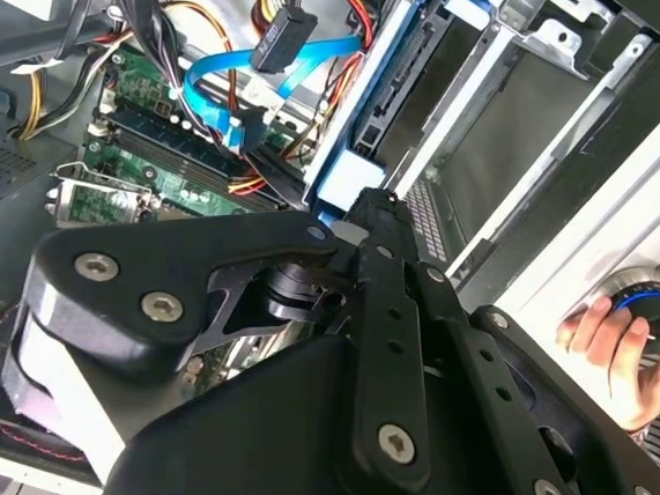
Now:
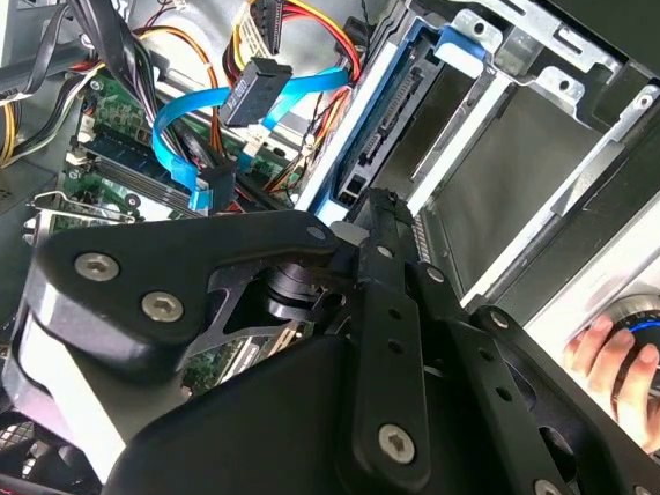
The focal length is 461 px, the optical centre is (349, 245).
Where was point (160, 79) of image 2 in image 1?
[178, 53]
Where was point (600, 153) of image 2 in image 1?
[596, 99]
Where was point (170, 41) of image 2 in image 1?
[189, 15]
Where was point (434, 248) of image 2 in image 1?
[439, 213]
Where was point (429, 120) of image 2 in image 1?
[439, 73]
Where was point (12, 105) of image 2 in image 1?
[39, 77]
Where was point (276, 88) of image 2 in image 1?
[301, 38]
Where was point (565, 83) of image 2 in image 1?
[564, 35]
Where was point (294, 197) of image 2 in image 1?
[305, 166]
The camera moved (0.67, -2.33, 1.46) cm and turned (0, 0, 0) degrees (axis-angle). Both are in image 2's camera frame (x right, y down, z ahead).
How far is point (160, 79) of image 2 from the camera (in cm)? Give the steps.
Match in image 1: (178, 53)
Lens distortion: small
Without the rotation = (178, 53) rotated by (0, 0, 0) degrees = (178, 53)
Shift in y = 53 - 79 = -26 px
Pixels from centre = 53 - 245 = -192 px
Depth = (focal length × move down - pixels from centre × move ahead) / shift = (461 × (-2.33) - (-192) × 1.46) / (-26) = (-1074.13 - (-280.32)) / (-26) = -793.81 / (-26) = 30.5 cm
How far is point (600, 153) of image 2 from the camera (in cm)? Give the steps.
Match in image 1: (596, 99)
Lens distortion: small
Without the rotation = (596, 99) rotated by (0, 0, 0) degrees = (596, 99)
Shift in y = 99 - 153 = -54 px
Pixels from centre = 99 - 245 = -146 px
Depth = (focal length × move down - pixels from centre × move ahead) / shift = (461 × (-2.33) - (-146) × 1.46) / (-54) = (-1074.13 - (-213.16)) / (-54) = -860.97 / (-54) = 15.9 cm
